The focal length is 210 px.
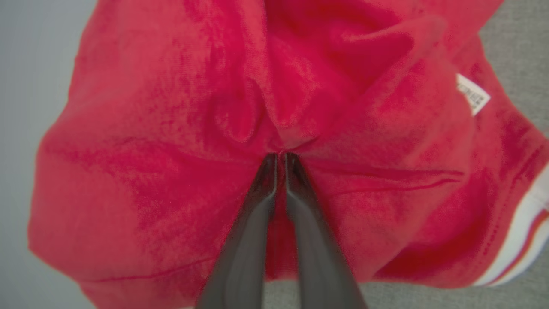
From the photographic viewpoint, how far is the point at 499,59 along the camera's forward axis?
0.096 metres

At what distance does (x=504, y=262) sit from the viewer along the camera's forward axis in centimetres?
7.6
